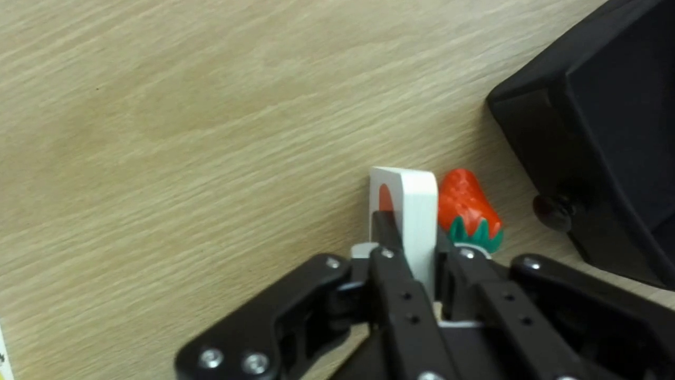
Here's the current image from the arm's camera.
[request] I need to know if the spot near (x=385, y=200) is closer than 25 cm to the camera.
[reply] yes
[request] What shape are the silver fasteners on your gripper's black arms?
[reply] Round.
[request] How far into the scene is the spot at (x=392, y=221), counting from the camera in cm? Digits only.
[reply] 15.6
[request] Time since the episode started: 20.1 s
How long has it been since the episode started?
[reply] 20.1 s
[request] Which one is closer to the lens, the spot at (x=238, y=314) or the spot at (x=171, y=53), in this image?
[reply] spot at (x=238, y=314)
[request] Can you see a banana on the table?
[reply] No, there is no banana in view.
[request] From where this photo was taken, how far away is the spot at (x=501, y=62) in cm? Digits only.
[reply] 23.4
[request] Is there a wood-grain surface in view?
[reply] Yes, a light wood-grain surface fills much of the view.
